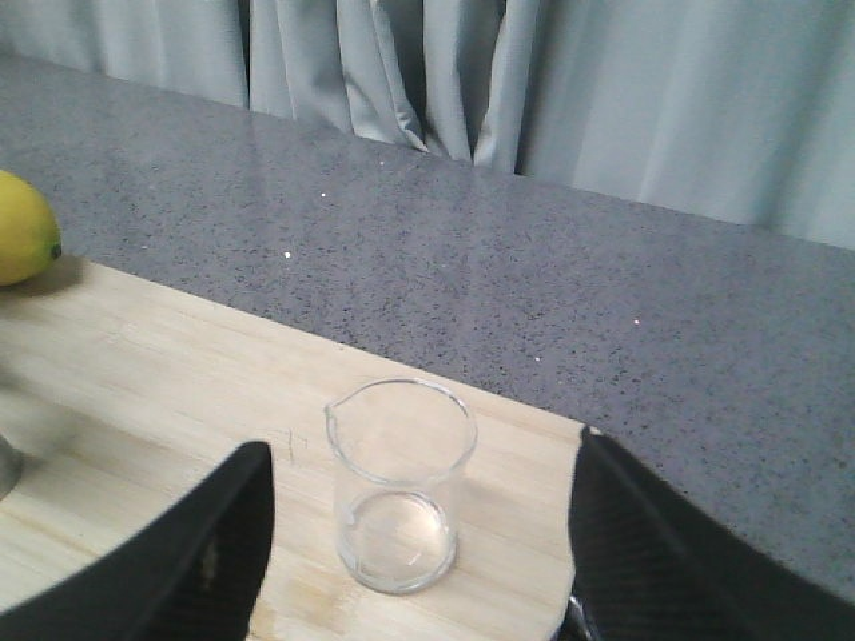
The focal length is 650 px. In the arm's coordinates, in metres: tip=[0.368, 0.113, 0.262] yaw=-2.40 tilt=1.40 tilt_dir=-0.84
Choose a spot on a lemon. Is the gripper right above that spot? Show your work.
Lemon: at (31, 246)
Spot straight below the gripper: below the picture
Gap right in the picture: about -0.193 m
Gap up in the picture: about 0.216 m
Picture right, in the arm's axes = (cos(yaw), sin(yaw)) = (cos(-2.40), sin(-2.40)) = (-0.737, -0.675)
Picture up, in the arm's axes = (-sin(yaw), cos(yaw)) = (0.675, -0.737)
Move = gap right * picture right + gap up * picture up = -0.193 * (-0.737, -0.675) + 0.216 * (0.675, -0.737) = (0.288, -0.029) m
New position = tip + move = (0.368, 0.113) + (0.288, -0.029) = (0.656, 0.084) m
Distance to move = sqrt(0.288^2 + (-0.029)^2) = 0.289 m
Lined up (within 0.02 m)? 0.289 >= 0.02, so no
